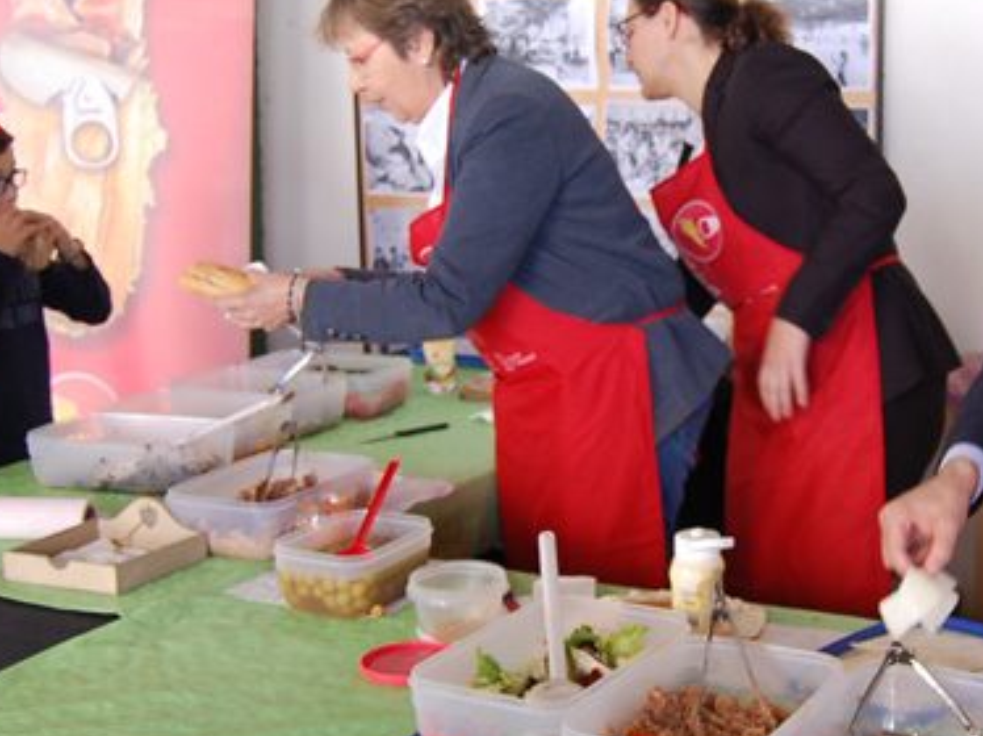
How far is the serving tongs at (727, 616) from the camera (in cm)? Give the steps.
Edges: (721, 580), (768, 732)
Real size ~ 17.0 cm
Size in pixels = sqrt((768 - 721)**2 + (732 - 580)**2) = 159 px
Focal length ~ 1630 px
Distance = focal length * real size / size in pixels = 1630 * 17.0 / 159 = 174.3 cm
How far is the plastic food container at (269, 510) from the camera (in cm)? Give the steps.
Edges: (195, 530), (378, 465)
Real size ~ 28.8 cm
Size in pixels = sqrt((378 - 195)**2 + (530 - 465)**2) = 194 px
Distance = focal length * real size / size in pixels = 1630 * 28.8 / 194 = 242.0 cm
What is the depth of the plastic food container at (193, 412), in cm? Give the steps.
Edges: (104, 409), (289, 430)
Real size ~ 34.5 cm
Size in pixels = sqrt((289 - 104)**2 + (430 - 409)**2) = 186 px
Distance = focal length * real size / size in pixels = 1630 * 34.5 / 186 = 302.3 cm
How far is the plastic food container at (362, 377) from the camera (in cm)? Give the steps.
Edges: (311, 365), (412, 365)
Real size ~ 21.1 cm
Size in pixels = 412 - 311 = 101 px
Distance = focal length * real size / size in pixels = 1630 * 21.1 / 101 = 340.5 cm
